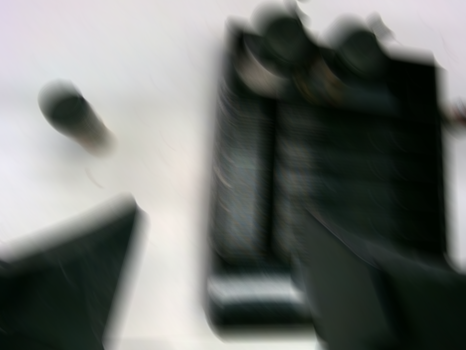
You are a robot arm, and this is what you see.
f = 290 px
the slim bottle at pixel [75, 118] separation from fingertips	202 millimetres.
